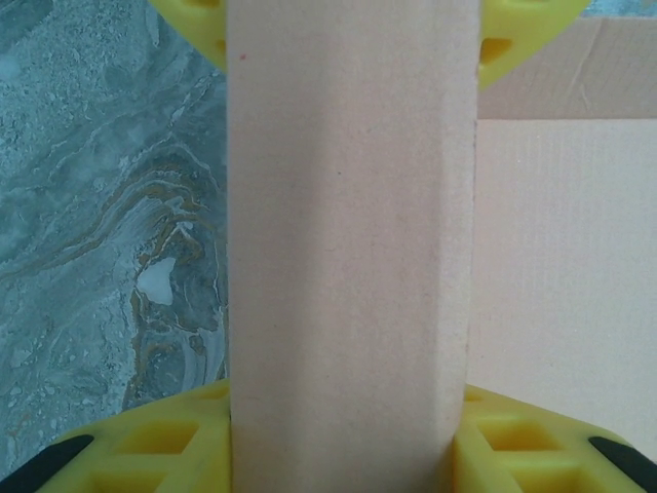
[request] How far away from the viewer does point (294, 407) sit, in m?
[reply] The camera is 0.063 m from point (294, 407).
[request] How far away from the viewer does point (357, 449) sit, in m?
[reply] The camera is 0.062 m from point (357, 449).
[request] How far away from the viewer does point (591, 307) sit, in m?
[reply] The camera is 0.159 m from point (591, 307).
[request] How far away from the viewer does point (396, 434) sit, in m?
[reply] The camera is 0.062 m from point (396, 434).
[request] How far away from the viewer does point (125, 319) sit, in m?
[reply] The camera is 0.183 m from point (125, 319).
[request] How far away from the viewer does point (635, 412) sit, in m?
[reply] The camera is 0.158 m from point (635, 412).
